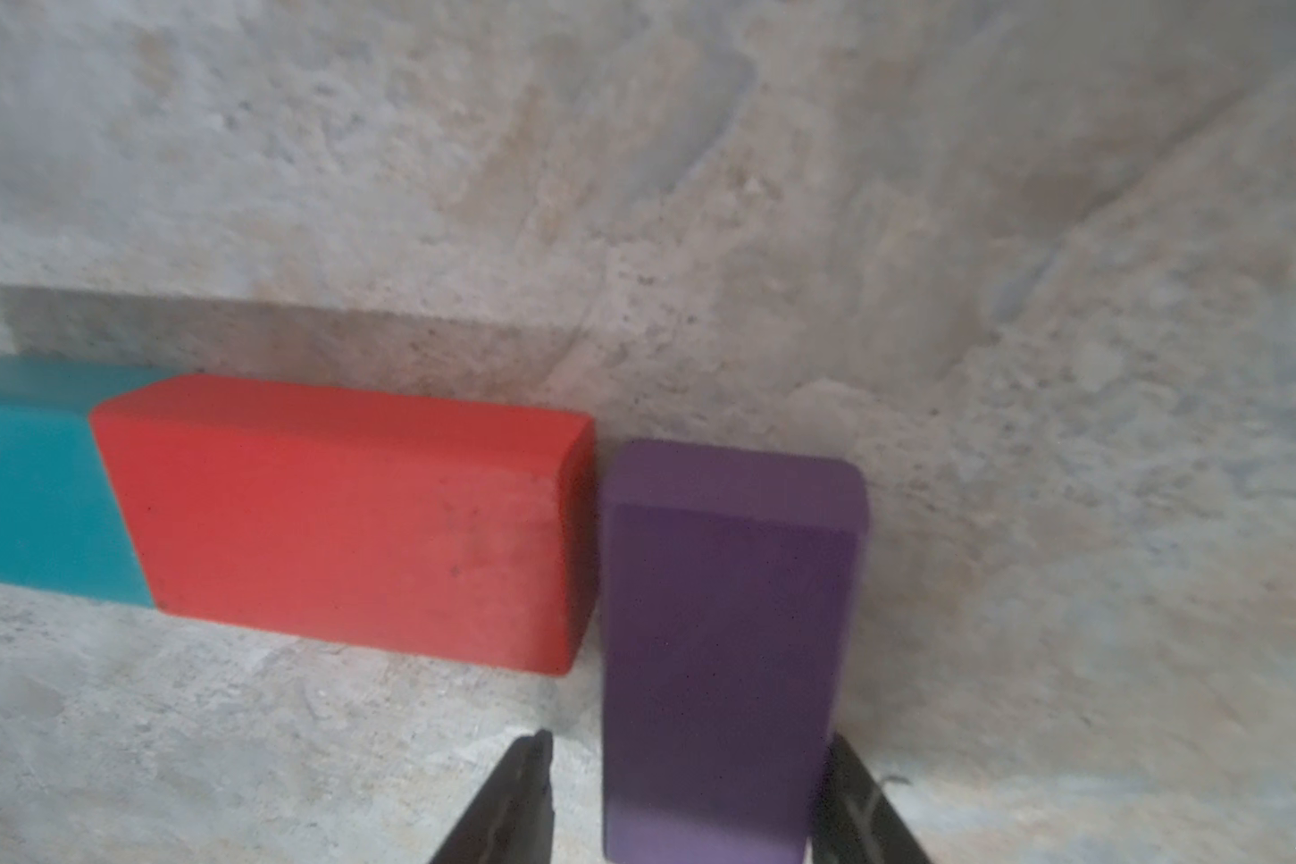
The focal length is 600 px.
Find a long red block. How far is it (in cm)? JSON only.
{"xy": [345, 518], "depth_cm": 7.4}
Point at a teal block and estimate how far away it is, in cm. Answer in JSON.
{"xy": [19, 482], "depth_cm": 8.1}
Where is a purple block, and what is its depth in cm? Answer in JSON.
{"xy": [724, 639], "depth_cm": 7.2}
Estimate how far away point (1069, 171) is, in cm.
6.3
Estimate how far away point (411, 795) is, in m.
0.121
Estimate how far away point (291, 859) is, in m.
0.138
